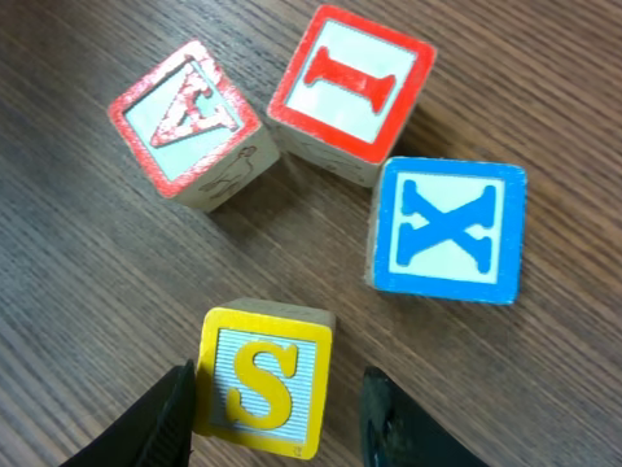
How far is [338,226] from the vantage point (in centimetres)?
12.5

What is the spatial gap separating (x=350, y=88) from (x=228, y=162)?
34 millimetres

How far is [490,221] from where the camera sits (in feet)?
0.301

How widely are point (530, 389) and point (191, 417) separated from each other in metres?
0.090

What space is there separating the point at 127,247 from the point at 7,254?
0.145 feet

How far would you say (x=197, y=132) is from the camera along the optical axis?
9.8 centimetres

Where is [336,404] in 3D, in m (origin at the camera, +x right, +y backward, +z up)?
(0.007, -0.122, -0.049)

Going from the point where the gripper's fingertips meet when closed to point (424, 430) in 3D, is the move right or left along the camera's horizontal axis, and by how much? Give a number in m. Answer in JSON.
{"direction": "right", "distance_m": 0.025}

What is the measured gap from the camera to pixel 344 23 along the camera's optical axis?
0.097m

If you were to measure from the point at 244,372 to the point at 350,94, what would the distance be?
6.7 cm

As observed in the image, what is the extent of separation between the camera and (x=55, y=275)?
0.431 feet

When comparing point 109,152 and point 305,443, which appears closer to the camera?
point 305,443

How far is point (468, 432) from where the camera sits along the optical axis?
118mm

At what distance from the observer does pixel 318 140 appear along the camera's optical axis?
0.316 feet

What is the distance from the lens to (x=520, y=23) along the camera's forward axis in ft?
0.411

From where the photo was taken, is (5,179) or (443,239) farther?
(5,179)

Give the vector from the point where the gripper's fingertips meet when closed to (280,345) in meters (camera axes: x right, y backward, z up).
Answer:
(0.001, 0.002, 0.010)

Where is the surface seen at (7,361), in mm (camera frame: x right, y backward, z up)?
(-101, -131, -42)

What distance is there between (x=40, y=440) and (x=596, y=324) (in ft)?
0.553

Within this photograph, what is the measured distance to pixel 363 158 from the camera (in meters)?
0.095

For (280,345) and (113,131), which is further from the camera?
(113,131)

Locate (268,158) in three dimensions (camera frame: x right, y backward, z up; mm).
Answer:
(-12, -120, 21)

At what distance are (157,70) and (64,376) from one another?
0.328 ft

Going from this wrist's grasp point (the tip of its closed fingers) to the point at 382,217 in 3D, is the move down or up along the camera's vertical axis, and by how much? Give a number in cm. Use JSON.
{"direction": "up", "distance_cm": 3.8}

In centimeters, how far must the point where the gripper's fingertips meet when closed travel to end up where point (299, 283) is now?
3.6
